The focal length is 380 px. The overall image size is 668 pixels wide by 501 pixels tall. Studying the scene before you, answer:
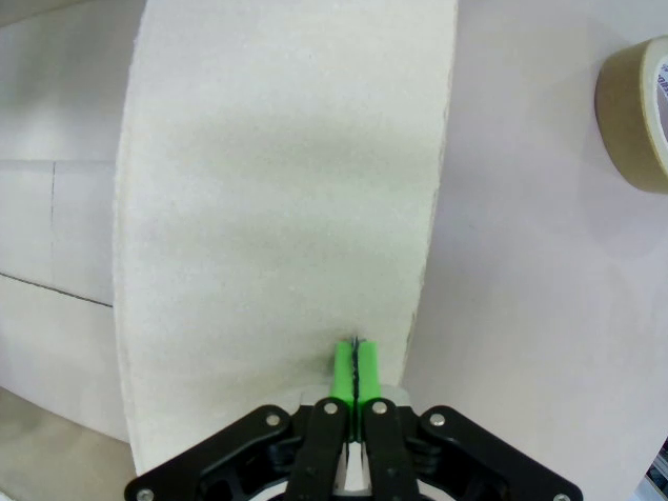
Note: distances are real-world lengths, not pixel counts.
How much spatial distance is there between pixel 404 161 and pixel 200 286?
3.14 inches

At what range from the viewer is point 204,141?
4.33 inches

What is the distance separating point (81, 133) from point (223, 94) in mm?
171

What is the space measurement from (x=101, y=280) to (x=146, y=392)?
5.23 inches

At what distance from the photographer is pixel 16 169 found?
0.690 feet

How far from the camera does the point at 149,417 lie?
0.431 ft

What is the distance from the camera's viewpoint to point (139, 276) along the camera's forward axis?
12.0 centimetres

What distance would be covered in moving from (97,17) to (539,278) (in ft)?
1.16

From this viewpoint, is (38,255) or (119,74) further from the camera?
(38,255)

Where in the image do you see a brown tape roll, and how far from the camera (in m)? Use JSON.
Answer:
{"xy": [639, 115], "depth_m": 0.158}

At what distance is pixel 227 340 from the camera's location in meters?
0.12

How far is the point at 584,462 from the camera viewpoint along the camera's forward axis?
250mm

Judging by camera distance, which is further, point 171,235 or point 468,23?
point 468,23

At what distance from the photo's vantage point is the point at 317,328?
12.9 centimetres

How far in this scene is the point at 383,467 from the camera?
7.5cm

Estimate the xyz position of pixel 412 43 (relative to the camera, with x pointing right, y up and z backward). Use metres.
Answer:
(0.026, 0.069, -0.111)

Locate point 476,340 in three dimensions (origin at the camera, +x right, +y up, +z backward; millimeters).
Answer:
(93, -59, -229)
